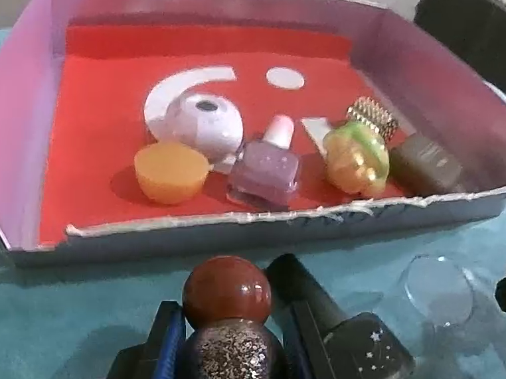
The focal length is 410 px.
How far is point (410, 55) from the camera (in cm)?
32.5
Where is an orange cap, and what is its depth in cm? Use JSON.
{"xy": [169, 173], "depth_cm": 19.5}
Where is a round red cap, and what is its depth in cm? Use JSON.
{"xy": [229, 296], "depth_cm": 11.0}
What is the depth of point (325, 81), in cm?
32.9
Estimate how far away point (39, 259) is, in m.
0.156
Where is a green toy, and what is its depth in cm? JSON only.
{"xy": [358, 165], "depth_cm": 21.0}
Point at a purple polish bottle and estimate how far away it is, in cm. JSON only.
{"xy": [265, 172], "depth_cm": 20.5}
